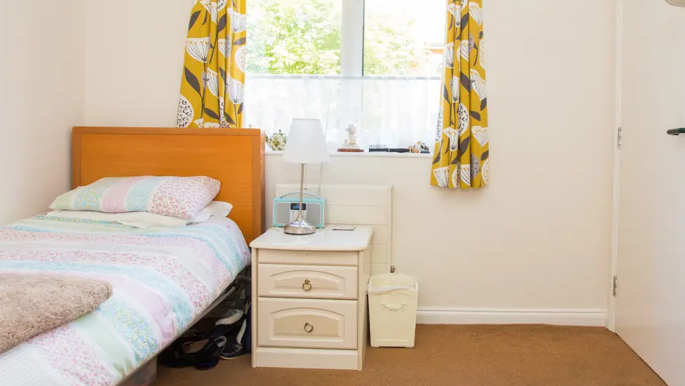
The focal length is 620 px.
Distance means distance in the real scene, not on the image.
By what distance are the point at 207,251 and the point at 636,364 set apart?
1.87m

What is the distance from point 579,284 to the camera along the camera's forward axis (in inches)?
123

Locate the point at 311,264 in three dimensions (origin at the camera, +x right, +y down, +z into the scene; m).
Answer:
(-0.13, 0.30, 2.60)

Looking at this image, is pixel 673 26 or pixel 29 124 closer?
pixel 673 26

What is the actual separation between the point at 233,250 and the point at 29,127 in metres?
1.11

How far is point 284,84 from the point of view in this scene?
3.34m

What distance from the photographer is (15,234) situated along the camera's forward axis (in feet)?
8.03

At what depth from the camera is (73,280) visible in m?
1.57

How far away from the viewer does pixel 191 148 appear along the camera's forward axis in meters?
3.17

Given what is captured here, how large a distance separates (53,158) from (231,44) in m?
1.02

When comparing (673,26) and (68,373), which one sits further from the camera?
(673,26)

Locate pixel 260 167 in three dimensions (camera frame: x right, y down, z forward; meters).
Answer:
(-0.40, -0.13, 3.14)

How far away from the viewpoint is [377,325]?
2837 millimetres

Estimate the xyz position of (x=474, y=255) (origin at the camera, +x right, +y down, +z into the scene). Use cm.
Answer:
(70, 33, 320)

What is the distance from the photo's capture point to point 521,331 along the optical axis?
3048 mm

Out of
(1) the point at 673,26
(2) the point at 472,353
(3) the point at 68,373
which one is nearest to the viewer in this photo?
(3) the point at 68,373

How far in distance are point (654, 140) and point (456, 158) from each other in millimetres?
939

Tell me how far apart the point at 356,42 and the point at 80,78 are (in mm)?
1446

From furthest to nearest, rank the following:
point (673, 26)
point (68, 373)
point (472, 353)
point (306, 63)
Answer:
point (306, 63) → point (472, 353) → point (673, 26) → point (68, 373)

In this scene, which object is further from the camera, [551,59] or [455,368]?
[551,59]

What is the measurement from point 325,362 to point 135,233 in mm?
925

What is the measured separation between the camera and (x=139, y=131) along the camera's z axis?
10.6 feet

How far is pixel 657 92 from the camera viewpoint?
246 cm
